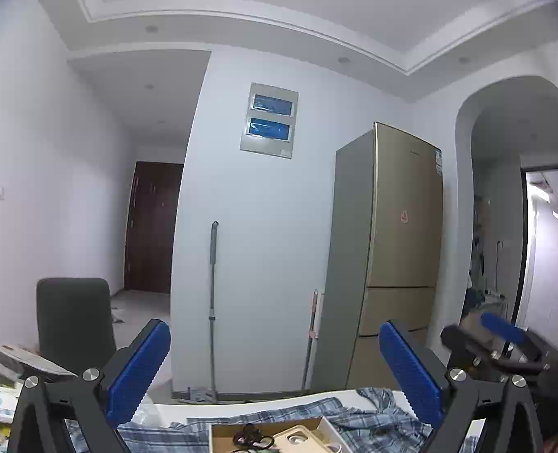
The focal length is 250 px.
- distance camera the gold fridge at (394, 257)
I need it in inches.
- Estimated at 44.4 in.
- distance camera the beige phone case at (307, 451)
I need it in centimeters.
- Approximately 30.5 cm.
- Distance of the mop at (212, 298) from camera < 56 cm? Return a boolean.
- false
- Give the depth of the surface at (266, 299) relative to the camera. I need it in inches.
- Close to 57.6 in.
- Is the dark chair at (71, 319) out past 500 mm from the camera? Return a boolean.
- true
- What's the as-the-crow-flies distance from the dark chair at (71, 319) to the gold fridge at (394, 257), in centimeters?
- About 147.1 cm apart.
